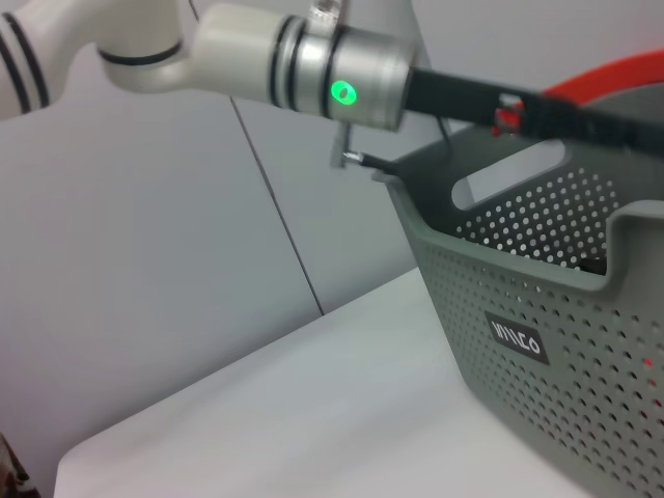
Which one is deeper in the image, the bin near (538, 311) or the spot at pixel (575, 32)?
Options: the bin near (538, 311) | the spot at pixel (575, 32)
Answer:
the spot at pixel (575, 32)
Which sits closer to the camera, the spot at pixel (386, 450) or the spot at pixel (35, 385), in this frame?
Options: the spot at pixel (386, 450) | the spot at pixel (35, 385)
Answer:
the spot at pixel (386, 450)
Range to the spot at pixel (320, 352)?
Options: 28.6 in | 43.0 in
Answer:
28.6 in
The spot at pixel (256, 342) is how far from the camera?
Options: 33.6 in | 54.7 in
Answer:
33.6 in
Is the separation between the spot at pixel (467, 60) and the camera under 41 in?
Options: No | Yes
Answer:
Yes
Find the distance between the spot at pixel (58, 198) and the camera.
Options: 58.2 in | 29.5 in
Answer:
29.5 in
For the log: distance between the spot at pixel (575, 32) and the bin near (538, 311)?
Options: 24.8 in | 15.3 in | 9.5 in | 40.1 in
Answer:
15.3 in
